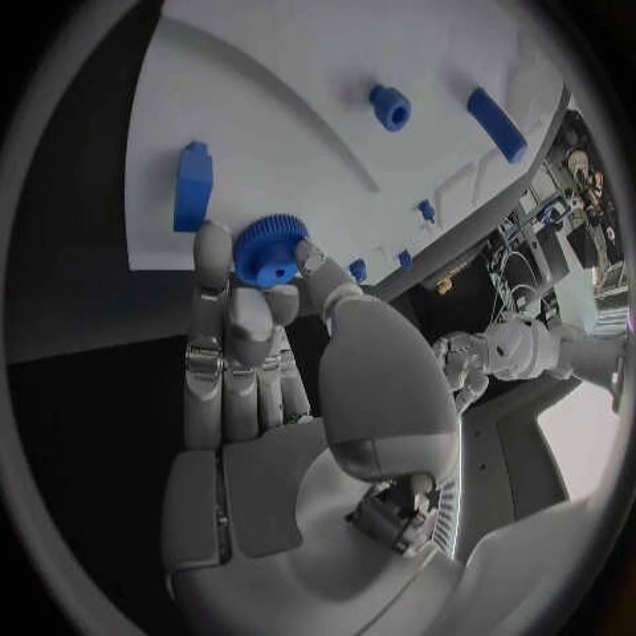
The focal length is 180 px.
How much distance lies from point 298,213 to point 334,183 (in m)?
0.030

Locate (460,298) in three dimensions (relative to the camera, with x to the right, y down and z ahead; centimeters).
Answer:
(227.2, -23.5, 220.1)

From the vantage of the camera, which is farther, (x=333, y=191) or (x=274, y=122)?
(x=333, y=191)

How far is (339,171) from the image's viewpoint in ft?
0.314

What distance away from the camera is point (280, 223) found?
109mm

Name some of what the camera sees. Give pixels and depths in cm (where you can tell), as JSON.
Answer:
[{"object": "blue block", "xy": [192, 187], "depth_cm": 4.6}, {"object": "gear", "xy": [269, 248], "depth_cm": 11.5}, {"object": "board", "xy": [305, 81]}]

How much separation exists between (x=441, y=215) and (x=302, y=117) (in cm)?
21.4

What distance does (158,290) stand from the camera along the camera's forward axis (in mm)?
116

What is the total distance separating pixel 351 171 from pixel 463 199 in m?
0.185

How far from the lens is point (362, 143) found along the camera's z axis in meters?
0.077

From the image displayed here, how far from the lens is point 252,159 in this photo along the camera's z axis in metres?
0.070

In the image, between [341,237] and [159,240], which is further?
[341,237]

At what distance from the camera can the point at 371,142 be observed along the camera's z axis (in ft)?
0.253

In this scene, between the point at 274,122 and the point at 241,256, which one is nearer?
the point at 274,122

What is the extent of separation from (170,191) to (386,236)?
0.208 m

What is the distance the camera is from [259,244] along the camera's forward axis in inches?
4.36

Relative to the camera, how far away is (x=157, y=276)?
104 mm

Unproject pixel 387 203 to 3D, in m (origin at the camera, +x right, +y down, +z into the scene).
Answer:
(0.067, -0.082, 0.139)
